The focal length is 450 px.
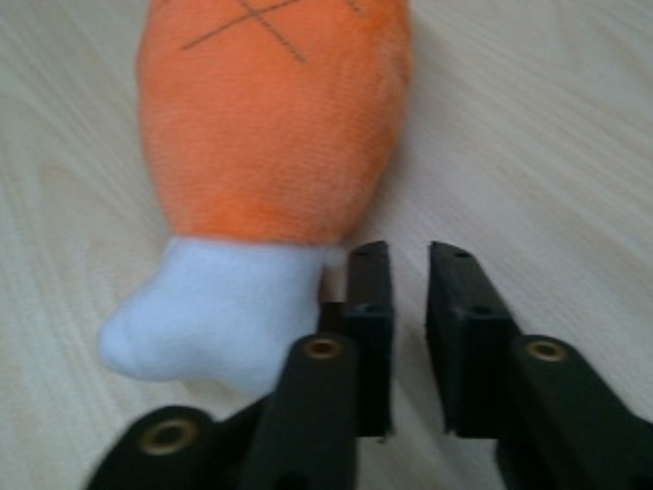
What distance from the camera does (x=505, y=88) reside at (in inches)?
5.93

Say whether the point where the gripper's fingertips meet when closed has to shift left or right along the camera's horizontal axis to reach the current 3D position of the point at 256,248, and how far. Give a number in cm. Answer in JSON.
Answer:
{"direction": "left", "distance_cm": 3.4}

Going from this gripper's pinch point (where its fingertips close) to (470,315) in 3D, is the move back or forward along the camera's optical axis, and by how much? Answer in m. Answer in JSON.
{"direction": "back", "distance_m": 0.042}

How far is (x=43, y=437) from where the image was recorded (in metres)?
0.119

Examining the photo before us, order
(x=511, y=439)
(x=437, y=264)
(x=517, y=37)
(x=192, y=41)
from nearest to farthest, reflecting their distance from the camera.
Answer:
(x=511, y=439)
(x=437, y=264)
(x=192, y=41)
(x=517, y=37)

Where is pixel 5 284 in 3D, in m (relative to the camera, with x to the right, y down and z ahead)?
(-0.095, 0.012, 0.139)

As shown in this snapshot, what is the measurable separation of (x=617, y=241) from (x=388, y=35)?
8.8 centimetres

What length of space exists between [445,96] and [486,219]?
0.162 feet

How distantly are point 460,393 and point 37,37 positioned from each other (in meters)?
0.207

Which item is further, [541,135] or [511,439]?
[541,135]

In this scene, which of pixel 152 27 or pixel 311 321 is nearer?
pixel 311 321

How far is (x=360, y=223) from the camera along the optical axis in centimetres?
13.5

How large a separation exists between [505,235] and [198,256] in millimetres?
85

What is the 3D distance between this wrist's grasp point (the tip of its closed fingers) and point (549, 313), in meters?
0.045

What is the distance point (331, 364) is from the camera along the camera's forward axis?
64 millimetres

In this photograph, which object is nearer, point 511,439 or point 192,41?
point 511,439

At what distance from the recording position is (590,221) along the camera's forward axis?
126 mm

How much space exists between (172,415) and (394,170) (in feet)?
0.339

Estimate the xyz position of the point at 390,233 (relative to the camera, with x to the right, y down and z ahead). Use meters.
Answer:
(0.020, -0.003, 0.132)

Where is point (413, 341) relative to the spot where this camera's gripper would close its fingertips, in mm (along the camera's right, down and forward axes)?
(5, 20, 7)

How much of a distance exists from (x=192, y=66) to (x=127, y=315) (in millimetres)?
60

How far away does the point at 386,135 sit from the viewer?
0.112 metres

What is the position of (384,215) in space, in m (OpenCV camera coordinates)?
(0.018, -0.009, 0.135)

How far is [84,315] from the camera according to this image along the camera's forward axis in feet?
0.435

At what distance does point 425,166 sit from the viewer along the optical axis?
14.1cm

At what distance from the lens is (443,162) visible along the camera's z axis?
0.141m

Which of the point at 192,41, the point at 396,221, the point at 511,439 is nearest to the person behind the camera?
the point at 511,439
